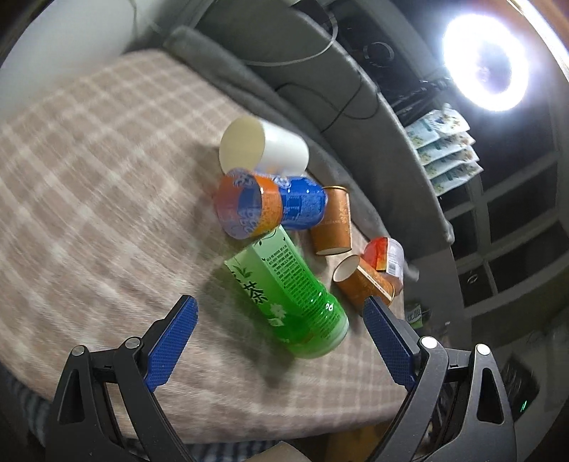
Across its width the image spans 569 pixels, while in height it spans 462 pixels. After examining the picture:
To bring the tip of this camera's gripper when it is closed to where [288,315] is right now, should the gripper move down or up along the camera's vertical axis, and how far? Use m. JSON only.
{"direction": "down", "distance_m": 0.027}

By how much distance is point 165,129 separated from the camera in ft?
0.635

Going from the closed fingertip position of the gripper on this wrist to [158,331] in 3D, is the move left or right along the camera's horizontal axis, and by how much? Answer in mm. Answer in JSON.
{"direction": "left", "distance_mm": 51}

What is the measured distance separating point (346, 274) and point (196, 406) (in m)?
0.243

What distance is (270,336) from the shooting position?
0.637ft

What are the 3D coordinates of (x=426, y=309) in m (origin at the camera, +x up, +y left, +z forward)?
(-0.322, -0.651, 0.779)

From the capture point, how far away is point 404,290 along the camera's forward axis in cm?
70.5

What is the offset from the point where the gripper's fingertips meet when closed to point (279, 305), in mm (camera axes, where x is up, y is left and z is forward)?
(-19, 1, 35)

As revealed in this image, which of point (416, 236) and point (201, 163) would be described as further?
point (416, 236)

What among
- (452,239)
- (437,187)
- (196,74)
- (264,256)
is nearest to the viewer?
(264,256)

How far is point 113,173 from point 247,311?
170 millimetres

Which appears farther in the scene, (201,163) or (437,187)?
(437,187)

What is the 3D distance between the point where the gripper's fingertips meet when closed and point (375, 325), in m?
0.060

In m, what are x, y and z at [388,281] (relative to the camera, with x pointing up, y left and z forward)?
(-0.073, -0.175, 0.320)

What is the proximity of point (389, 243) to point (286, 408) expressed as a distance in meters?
0.320

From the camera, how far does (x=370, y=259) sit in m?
0.365

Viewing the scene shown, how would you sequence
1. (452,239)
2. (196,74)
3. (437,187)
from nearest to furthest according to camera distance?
(196,74) → (452,239) → (437,187)

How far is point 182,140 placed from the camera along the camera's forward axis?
207 mm

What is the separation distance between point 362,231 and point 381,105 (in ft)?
0.882

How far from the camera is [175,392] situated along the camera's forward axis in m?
0.113

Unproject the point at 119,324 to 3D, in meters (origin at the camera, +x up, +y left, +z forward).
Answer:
(-0.058, 0.107, 0.108)

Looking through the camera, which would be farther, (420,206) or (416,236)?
(416,236)

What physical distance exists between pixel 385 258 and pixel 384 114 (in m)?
0.263

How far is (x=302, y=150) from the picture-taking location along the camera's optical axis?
25.5 centimetres

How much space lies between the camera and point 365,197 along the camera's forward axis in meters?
0.430

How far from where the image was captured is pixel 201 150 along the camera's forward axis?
0.222 meters

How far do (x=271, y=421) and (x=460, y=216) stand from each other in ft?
5.735
